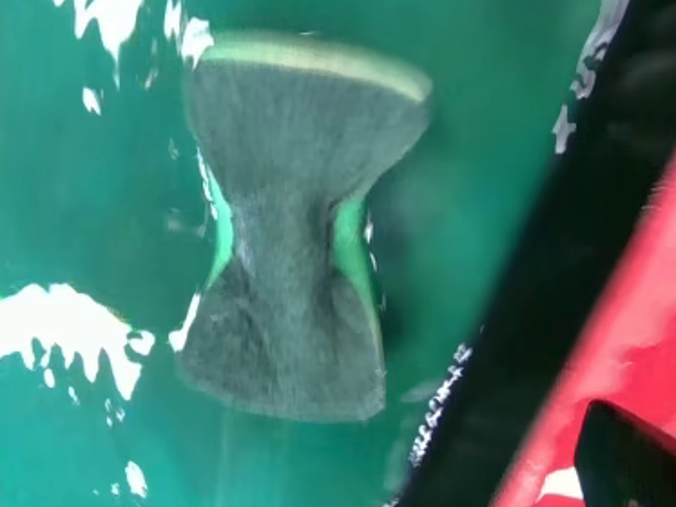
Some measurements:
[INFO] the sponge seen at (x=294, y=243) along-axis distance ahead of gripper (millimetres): 46
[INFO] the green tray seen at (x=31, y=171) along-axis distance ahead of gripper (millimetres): 81
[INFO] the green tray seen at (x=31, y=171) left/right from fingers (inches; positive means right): -3
